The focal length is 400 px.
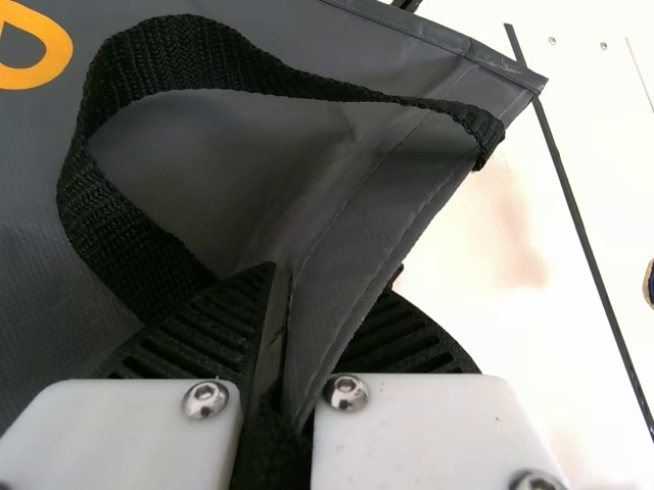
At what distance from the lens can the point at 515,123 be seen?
1.602 feet

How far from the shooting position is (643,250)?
550mm

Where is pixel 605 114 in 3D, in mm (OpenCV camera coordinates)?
(413, -184, 585)

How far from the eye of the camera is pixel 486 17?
513 mm

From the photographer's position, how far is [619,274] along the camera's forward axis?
1.684ft

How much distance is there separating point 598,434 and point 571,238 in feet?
0.728

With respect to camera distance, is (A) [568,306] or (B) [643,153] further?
(B) [643,153]

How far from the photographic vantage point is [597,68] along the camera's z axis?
60.6 cm

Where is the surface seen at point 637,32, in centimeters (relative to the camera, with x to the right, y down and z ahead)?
(53.8, -35.9, 68.7)

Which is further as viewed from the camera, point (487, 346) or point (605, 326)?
point (605, 326)

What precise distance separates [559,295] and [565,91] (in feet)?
0.978

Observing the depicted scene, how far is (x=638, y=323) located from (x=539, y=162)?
0.806 feet

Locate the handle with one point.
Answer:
(205,40)

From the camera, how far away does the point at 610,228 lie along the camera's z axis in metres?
0.527

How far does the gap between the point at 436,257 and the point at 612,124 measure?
42.1cm

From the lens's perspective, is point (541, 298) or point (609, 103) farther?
point (609, 103)

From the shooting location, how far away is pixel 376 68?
0.850ft

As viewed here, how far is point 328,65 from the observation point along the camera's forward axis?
264 mm
